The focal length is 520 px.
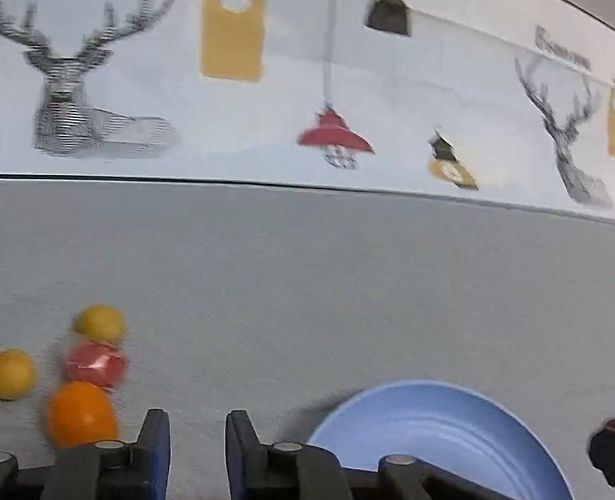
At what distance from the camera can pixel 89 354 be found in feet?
0.815

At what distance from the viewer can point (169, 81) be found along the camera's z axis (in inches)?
17.69

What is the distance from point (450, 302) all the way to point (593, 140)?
0.474 m

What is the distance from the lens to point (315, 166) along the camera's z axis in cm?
47.3

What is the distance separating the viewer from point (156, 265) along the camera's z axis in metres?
0.336

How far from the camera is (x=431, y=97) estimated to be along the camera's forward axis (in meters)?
0.561

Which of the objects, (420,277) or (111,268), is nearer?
(111,268)

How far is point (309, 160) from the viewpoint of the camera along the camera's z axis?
47.7 cm

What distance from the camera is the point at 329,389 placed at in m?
0.311

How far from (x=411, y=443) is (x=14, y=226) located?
0.975 ft

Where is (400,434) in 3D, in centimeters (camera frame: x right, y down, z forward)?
(5.9, 10.8, 29.4)

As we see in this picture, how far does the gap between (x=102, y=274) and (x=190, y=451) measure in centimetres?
13.2

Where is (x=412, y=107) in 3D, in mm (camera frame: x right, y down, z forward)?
(119, -156, 552)

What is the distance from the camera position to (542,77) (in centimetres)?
62.5

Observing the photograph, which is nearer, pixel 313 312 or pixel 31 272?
pixel 31 272

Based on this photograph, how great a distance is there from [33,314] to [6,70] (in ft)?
0.852

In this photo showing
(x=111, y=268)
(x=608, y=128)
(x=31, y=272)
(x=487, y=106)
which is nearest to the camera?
(x=31, y=272)

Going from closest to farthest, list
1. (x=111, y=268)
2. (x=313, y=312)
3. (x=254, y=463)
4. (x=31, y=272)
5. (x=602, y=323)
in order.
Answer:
(x=254, y=463), (x=31, y=272), (x=111, y=268), (x=313, y=312), (x=602, y=323)

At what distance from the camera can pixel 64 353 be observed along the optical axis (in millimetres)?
266

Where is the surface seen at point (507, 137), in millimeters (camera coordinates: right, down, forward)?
(257, -143, 611)

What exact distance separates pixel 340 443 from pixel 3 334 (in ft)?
0.664

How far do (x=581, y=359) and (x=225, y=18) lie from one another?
0.451 metres
